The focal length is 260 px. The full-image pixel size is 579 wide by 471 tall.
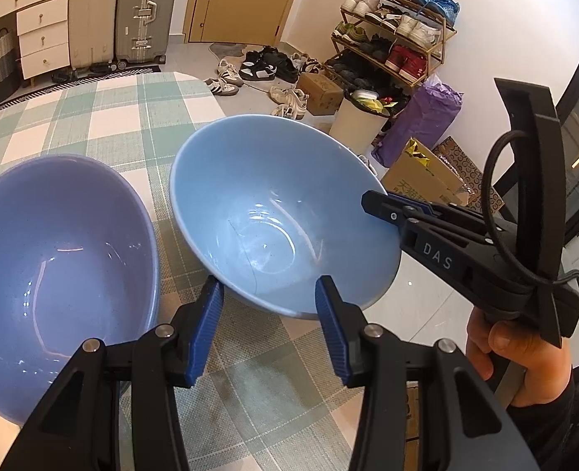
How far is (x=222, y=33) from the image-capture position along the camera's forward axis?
6.814 feet

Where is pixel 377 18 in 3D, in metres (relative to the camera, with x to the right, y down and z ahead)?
(0.642, -1.426, 1.163)

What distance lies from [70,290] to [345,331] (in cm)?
24.9

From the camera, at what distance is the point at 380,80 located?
160.7 centimetres

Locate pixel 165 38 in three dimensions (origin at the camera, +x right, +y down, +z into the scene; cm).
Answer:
(-92.7, -150.2, 134.4)

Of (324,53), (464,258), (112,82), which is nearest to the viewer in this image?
(464,258)

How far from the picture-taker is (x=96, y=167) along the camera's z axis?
14.9 cm

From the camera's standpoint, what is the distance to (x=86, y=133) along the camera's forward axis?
28.5 centimetres

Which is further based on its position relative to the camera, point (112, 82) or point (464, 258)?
point (112, 82)

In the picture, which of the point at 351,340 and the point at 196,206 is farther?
the point at 196,206

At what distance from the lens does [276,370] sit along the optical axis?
225 mm

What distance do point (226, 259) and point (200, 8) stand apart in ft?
9.396

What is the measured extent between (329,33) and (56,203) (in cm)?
276.9

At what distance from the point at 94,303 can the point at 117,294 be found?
0.036 meters

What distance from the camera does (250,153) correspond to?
0.203m

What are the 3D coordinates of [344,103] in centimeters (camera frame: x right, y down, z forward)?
(33.9, -77.1, 134.7)

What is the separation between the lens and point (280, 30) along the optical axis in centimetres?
236.0

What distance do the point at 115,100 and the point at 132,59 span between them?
1.704 metres

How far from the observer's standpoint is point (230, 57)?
193.4 centimetres

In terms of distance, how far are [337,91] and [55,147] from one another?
1.761m

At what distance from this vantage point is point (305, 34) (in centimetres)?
222.5

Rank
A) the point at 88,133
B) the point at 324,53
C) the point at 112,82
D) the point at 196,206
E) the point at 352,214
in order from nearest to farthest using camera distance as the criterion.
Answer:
the point at 196,206 < the point at 352,214 < the point at 88,133 < the point at 112,82 < the point at 324,53
